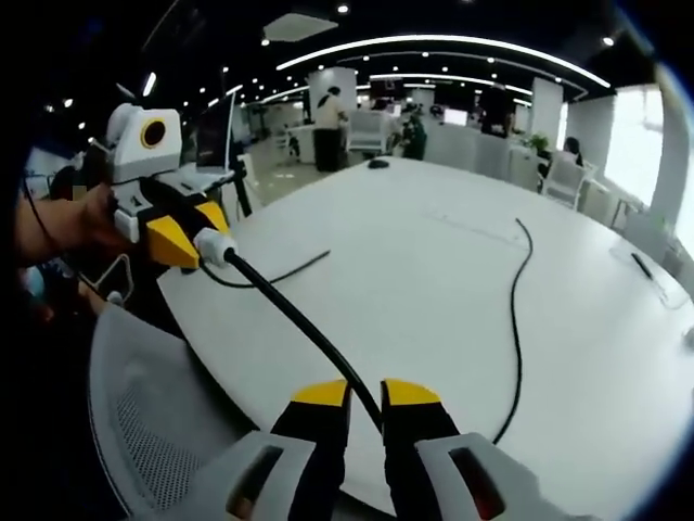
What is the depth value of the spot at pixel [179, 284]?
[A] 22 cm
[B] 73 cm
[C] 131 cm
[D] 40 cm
D
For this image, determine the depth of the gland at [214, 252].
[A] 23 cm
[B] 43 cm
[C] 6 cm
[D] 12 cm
D
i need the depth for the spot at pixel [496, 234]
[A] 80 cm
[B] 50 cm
B
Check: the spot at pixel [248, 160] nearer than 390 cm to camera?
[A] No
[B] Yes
B
